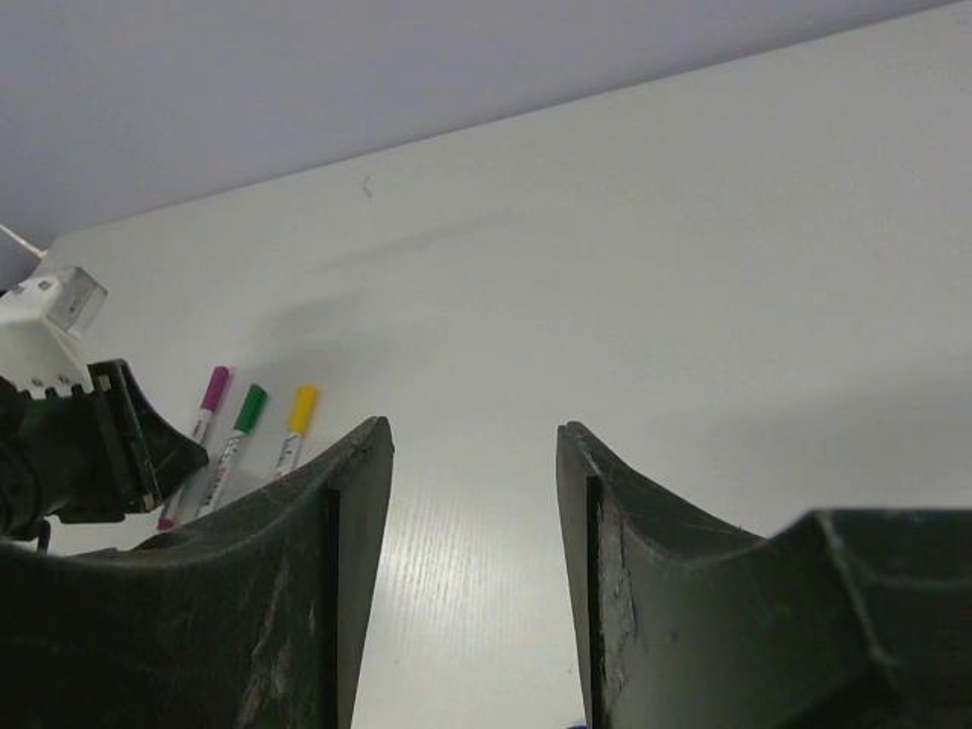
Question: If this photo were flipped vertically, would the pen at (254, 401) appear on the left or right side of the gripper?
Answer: Left

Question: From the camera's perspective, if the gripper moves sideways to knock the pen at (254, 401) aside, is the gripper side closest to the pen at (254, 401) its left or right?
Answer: Left

